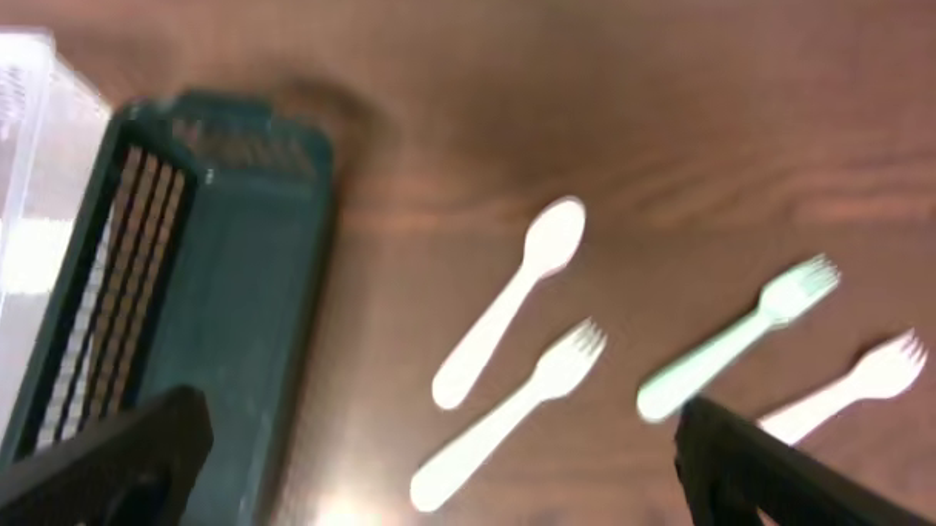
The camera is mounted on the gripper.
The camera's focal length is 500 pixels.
[request] Moving the black slotted bin located at (x=182, y=305) the least distance sideways to touch a side border, which border, right or left, would it touch?
[reply] Left.
[request] If I poke the left side of the white fork located at (x=568, y=359), as seen in the image, does it move closer to the pale fork located at (x=804, y=285)?
[reply] Yes.
[request] To carry something from the white fork located at (x=568, y=359) over to the pale fork located at (x=804, y=285), which direction in the camera image does the arm travel, right or left?
[reply] Right.
